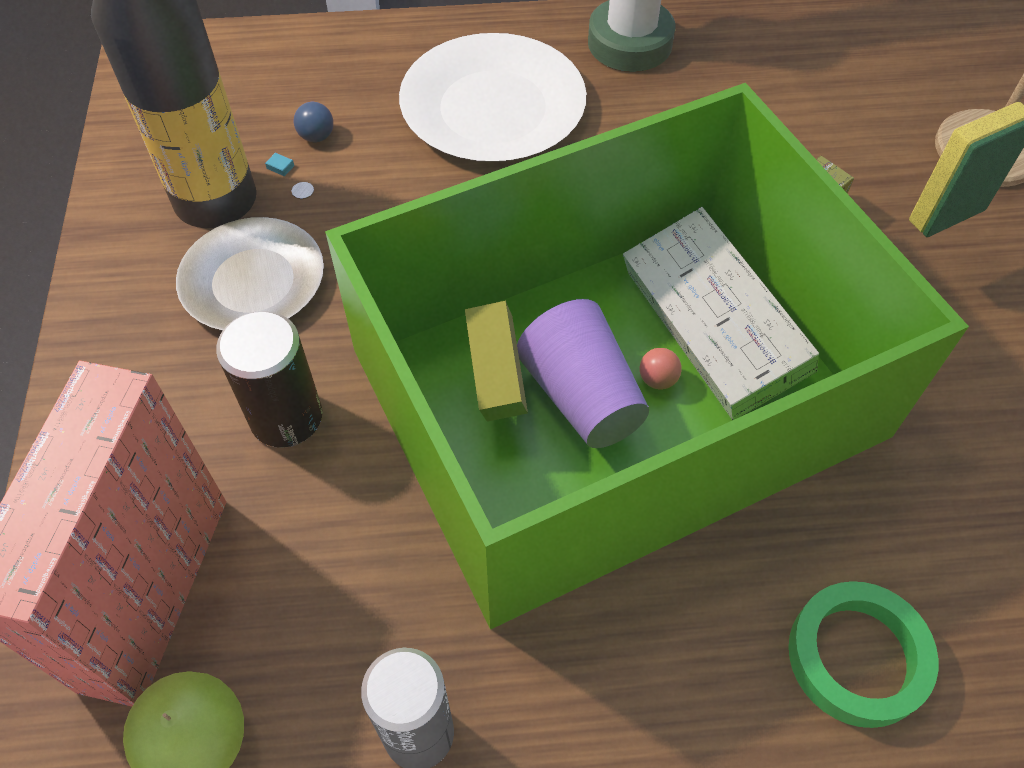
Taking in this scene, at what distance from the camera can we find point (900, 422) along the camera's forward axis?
835 mm

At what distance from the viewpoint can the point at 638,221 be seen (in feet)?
3.079

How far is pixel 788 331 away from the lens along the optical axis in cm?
84.7

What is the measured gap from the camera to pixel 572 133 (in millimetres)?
1066

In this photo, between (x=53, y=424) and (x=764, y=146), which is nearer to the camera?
(x=53, y=424)

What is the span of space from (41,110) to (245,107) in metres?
1.200

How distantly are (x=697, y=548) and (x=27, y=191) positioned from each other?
5.431 feet

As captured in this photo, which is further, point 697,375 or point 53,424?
point 697,375

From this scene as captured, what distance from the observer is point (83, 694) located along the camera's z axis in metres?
0.734

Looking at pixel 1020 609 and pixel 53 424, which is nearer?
pixel 53 424

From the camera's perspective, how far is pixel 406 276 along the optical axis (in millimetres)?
842

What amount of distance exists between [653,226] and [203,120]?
1.447 feet

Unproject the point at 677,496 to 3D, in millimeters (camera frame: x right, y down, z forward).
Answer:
(124, 84, 718)

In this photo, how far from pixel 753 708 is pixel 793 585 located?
10.9 cm

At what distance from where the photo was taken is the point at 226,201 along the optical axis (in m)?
0.970

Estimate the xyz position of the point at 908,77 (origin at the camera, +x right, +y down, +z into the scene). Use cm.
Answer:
(46.2, -35.7, 111.7)

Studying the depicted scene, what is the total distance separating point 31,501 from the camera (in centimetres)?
60.2
